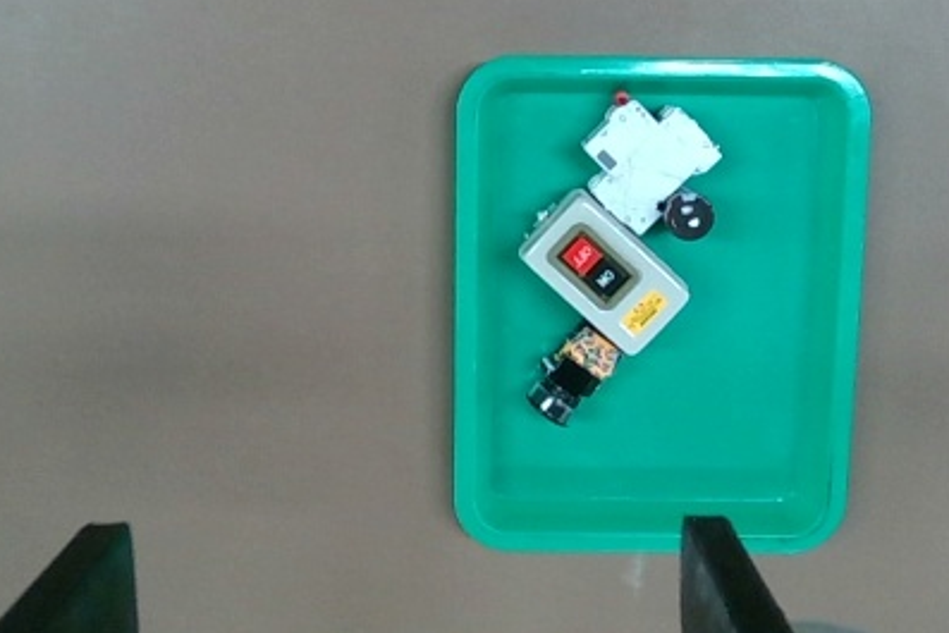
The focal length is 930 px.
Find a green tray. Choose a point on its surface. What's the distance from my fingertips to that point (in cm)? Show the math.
Where the fingertips would meet: at (413, 537), depth ≈ 16.4 cm
Green tray: at (500, 321), depth ≈ 62.6 cm
Forward = object depth - fingertip depth = 62.6 - 16.4 = 46.2 cm
Right of the fingertips ≈ 3.0 cm
Down from the fingertips ≈ 2.8 cm
Straight-line distance = √(forward² + right² + down²) = √(46.2² + 3.0² + 2.8²) = 46.4 cm
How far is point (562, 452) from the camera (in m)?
0.638
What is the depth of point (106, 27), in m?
0.604
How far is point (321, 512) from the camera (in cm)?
64.7
